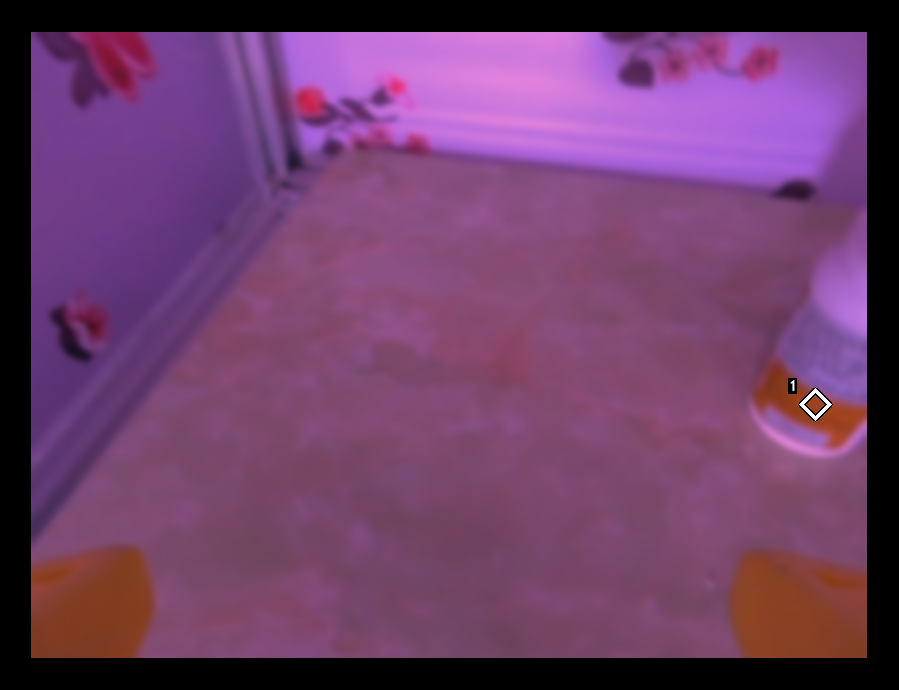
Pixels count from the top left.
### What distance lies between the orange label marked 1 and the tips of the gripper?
About 219 millimeters.

